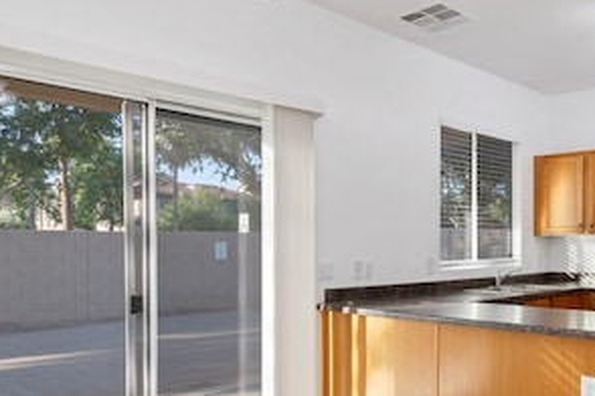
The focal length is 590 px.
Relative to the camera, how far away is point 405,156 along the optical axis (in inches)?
175

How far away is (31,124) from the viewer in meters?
3.14

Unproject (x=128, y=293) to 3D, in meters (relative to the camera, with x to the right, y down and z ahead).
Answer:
(-0.83, 0.51, 3.26)

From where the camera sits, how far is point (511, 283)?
17.2 ft

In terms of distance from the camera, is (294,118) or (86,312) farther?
(294,118)

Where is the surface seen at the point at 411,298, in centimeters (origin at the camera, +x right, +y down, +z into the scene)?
(86, 74, 431)

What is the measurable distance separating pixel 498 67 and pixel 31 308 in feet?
13.0

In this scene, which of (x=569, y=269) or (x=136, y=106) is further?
(x=569, y=269)

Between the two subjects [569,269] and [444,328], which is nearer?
[444,328]

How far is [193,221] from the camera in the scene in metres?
3.50

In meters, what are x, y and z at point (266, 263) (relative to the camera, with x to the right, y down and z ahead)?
(-0.16, 0.40, 3.64)

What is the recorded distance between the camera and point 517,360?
105 inches

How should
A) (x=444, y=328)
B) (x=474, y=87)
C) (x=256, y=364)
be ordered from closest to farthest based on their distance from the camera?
(x=444, y=328) → (x=256, y=364) → (x=474, y=87)

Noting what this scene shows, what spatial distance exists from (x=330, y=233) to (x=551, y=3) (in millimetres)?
2050

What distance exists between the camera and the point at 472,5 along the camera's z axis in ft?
12.6

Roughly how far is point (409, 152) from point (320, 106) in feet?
3.12

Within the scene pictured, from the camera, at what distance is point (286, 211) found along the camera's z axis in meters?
3.67

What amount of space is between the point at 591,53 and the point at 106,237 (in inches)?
150

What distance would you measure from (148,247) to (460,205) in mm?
2724

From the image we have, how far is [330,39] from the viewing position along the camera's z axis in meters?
4.10

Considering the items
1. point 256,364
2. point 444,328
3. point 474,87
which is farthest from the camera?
point 474,87

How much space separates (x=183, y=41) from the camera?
348cm

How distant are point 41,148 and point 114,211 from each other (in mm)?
413
